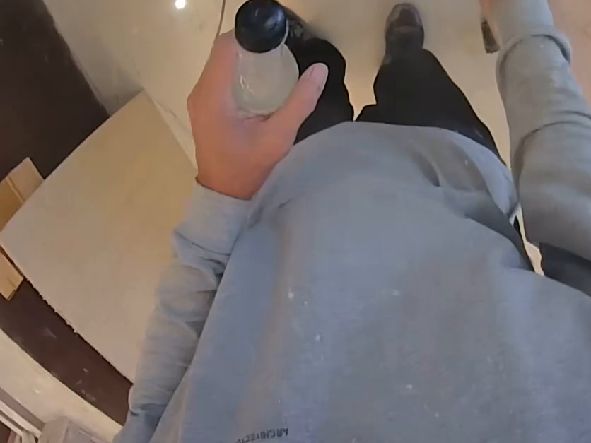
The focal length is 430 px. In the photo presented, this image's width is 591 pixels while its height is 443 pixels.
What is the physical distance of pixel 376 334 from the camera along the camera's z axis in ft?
0.811

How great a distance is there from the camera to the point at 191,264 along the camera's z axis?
1.179 feet

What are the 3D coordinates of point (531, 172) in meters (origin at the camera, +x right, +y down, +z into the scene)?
(0.191, -0.041, 0.315)

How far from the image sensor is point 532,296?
8.99 inches

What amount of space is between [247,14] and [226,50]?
7.0 centimetres

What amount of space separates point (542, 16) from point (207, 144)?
320 mm

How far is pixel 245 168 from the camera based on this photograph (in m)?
0.333

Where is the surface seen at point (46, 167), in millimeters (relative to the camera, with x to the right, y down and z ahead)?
(-889, -172, 1321)

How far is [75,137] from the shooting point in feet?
4.553

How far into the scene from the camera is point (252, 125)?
0.321 metres

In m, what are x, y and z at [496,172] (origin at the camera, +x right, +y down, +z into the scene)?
(0.221, -0.055, 0.440)

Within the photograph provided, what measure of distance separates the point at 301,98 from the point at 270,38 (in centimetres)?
8.9

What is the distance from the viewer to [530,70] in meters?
0.317

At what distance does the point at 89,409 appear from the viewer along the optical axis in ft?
2.989

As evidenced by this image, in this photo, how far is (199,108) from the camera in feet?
1.054
